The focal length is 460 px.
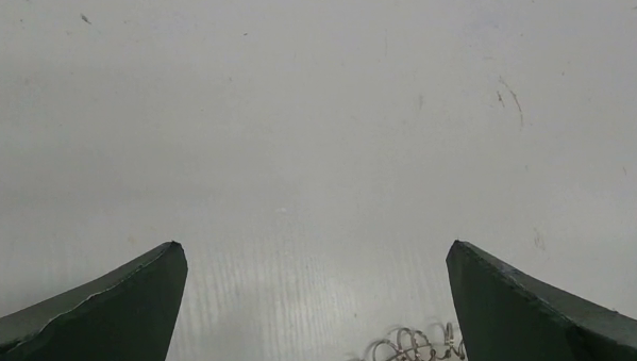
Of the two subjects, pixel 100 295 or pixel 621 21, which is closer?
pixel 100 295

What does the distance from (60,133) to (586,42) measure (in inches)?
17.59

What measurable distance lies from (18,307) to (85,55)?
13.8 cm

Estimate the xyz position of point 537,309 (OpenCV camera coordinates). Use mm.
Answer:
(43, 25, 89)

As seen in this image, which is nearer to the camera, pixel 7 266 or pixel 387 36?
pixel 7 266

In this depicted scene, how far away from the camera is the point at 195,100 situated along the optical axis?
278mm

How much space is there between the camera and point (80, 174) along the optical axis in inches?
9.58

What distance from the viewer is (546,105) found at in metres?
0.388

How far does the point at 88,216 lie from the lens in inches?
9.42

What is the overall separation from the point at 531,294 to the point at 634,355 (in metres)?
0.035

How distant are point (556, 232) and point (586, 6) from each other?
245 mm

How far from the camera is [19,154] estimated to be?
0.236 metres

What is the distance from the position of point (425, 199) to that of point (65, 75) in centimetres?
23.2

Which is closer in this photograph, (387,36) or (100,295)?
(100,295)

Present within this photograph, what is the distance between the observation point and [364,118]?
0.316m

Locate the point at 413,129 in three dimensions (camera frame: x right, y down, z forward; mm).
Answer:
(67, -36, 329)

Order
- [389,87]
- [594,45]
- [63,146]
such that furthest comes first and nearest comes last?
[594,45] → [389,87] → [63,146]

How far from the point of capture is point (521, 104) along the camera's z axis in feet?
1.237

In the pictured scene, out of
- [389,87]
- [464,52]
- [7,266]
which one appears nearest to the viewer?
[7,266]

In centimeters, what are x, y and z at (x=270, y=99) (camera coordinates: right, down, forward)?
(-3.0, -5.1, 29.5)

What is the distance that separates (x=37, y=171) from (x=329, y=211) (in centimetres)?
16.1

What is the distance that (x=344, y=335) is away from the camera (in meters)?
0.268

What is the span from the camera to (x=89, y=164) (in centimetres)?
24.6
